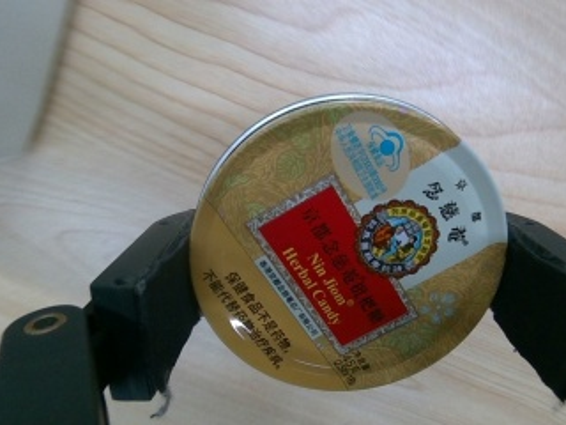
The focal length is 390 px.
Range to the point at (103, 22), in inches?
Maybe 5.7 in.
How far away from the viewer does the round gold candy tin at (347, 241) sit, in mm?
The camera is 80 mm from the round gold candy tin at (347, 241).
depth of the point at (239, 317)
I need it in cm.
8.7 cm, roughly.
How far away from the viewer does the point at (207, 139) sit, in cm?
The depth is 15.3 cm.
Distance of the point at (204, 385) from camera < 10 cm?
No
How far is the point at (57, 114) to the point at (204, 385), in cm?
I get 13.1 cm.
